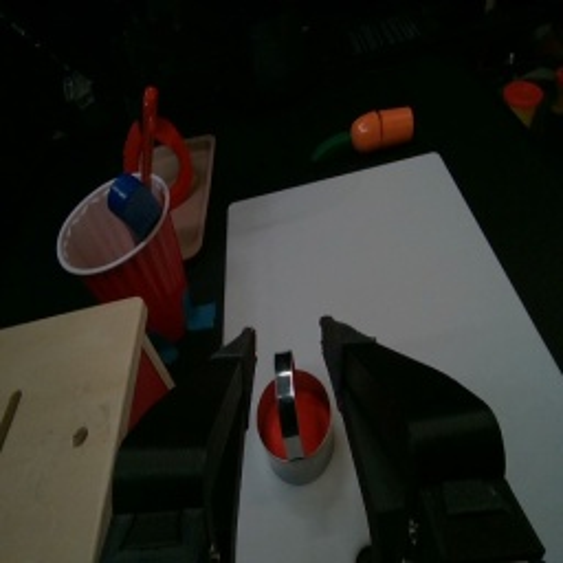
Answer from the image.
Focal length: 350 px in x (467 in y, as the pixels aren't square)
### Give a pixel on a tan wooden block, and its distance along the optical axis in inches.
(62, 407), 8.1 in

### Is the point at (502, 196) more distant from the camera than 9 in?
Yes.

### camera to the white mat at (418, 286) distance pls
13.4 in.

